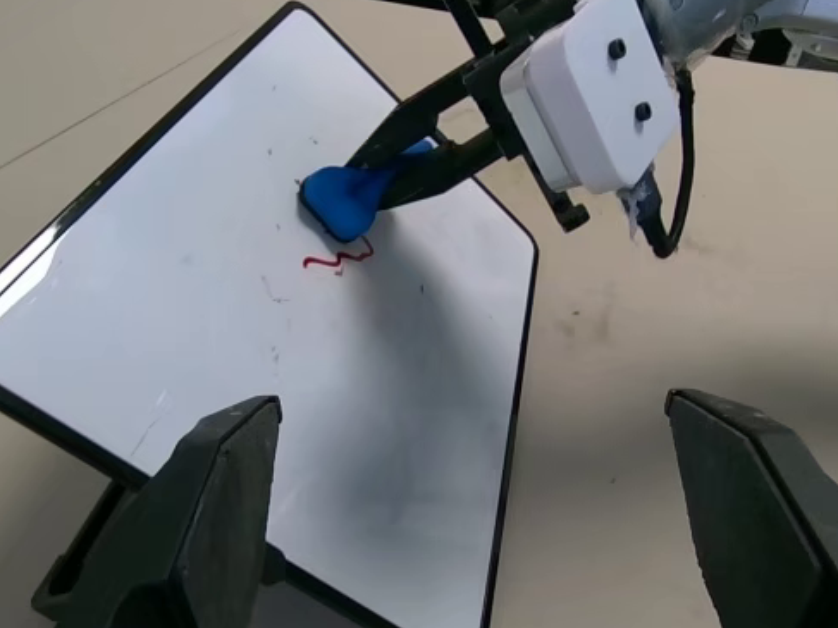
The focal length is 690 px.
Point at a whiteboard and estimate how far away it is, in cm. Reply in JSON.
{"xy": [169, 301], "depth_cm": 22.0}
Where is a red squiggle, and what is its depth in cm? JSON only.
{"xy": [341, 257], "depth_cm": 29.1}
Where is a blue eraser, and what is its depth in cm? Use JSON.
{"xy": [341, 197], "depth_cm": 29.0}
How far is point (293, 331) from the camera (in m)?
0.25
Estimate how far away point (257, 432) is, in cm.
11.2
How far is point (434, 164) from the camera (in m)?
0.29
